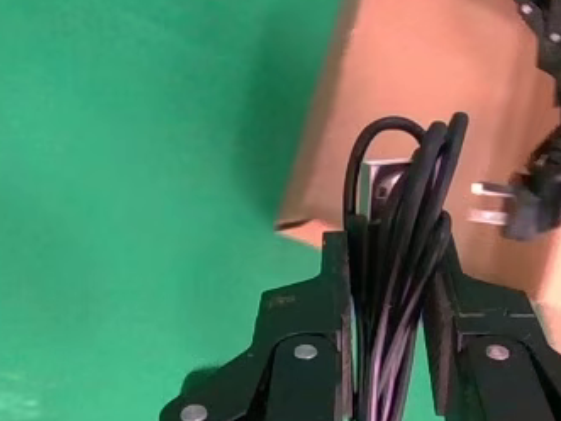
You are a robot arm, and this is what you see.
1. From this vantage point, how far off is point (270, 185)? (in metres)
0.472 m
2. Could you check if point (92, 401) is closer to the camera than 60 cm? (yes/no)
Yes
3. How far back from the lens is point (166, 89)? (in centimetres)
45.3 cm
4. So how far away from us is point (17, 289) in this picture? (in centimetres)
41.4 cm
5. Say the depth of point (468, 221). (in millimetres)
515 mm
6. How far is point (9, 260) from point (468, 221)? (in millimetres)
298 mm
